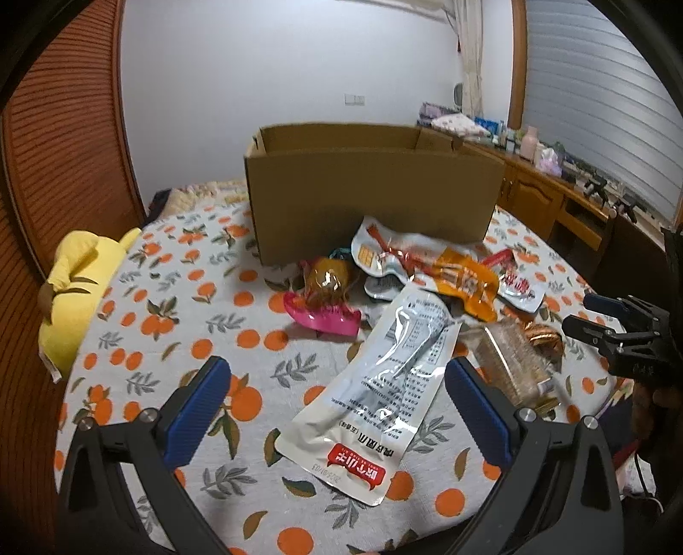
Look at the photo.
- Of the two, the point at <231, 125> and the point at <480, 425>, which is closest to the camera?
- The point at <480, 425>
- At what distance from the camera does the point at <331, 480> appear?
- 0.124 meters
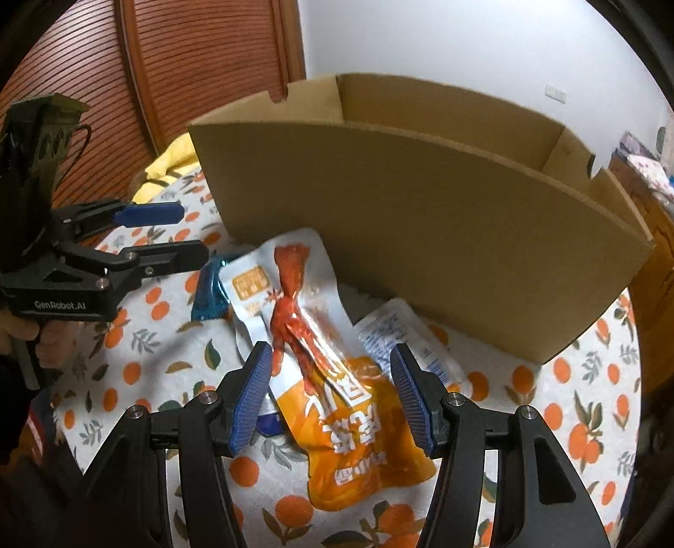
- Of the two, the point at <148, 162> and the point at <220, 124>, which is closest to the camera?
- The point at <220, 124>
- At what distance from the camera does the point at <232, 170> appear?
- 0.169 meters
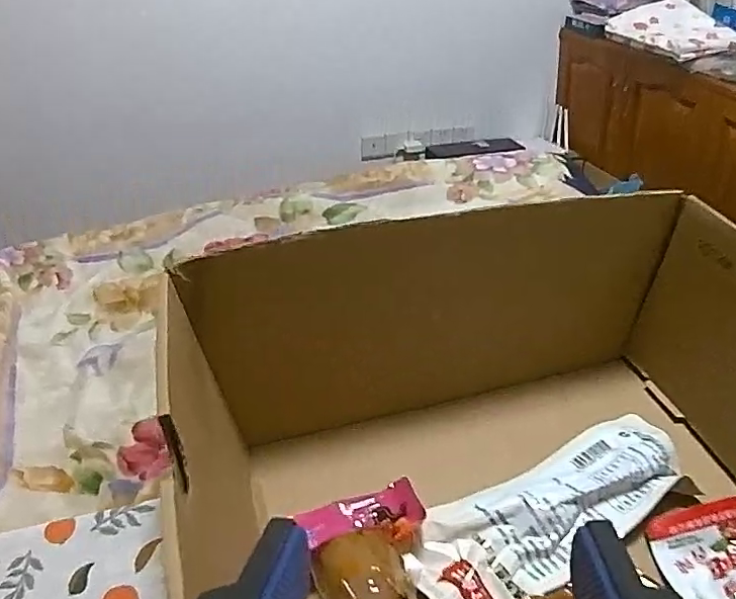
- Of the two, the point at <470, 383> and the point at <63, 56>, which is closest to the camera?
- The point at <470, 383>
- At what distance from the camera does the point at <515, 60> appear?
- 2.326 meters
